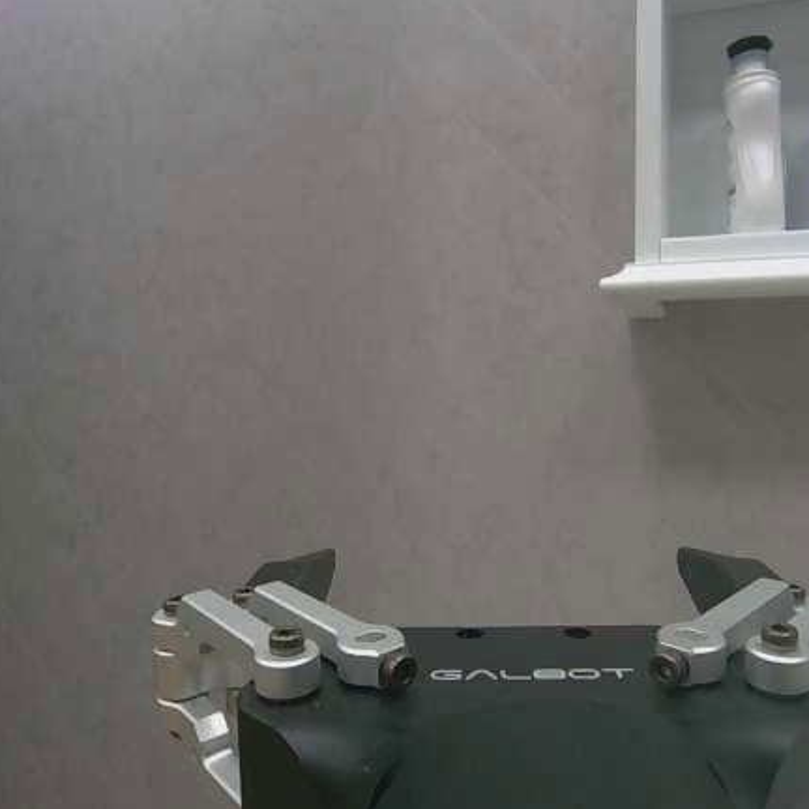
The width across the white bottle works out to 3.4 cm.
